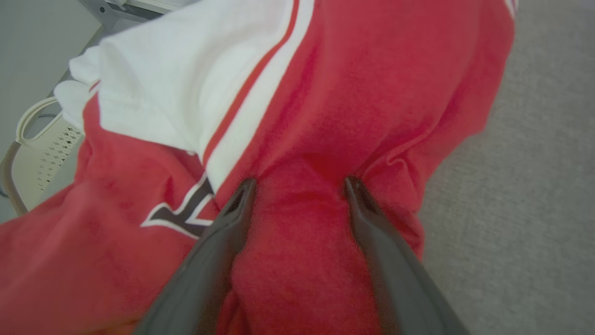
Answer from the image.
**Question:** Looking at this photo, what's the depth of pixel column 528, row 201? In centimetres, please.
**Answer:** 8.0 cm

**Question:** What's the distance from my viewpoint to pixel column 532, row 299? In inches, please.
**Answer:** 2.7 in

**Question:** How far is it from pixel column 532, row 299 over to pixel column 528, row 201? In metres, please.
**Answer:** 0.034 m

